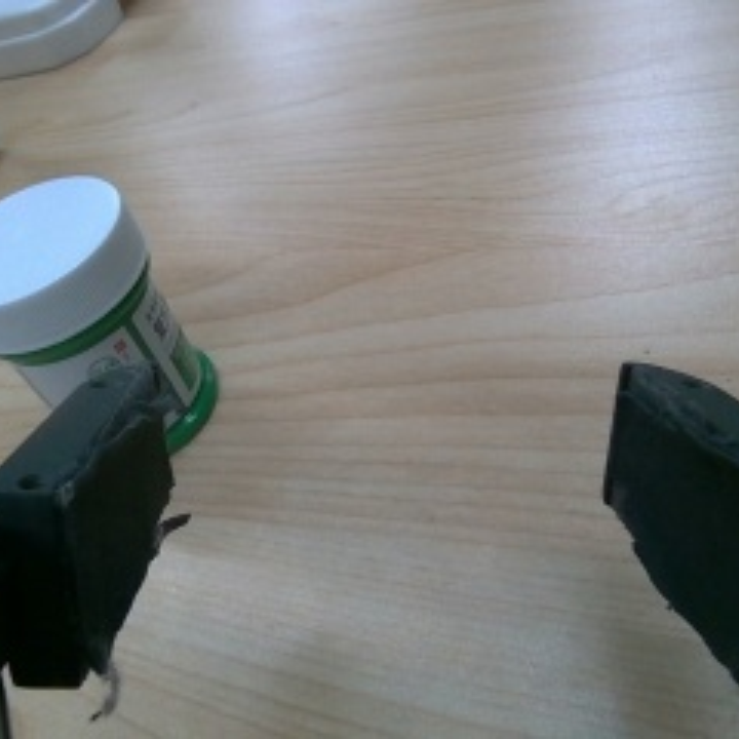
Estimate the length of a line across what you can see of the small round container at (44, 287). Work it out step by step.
Actual size ≈ 3.3 cm
Edges: (28, 380), (150, 258)
Size in pixels = √((150 − 28)² + (380 − 258)²) = 173 px
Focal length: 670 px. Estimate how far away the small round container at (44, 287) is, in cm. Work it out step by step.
Depth = focal length × actual size / size in pixels = 670 × 3.3 / 173 = 12.8 cm
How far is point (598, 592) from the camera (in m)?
0.111
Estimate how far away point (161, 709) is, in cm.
11.6
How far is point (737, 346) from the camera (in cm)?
13.7
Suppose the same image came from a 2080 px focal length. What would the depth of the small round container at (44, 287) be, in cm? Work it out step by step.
Depth = focal length × actual size / size in pixels = 2080 × 3.3 / 173 = 39.7 cm
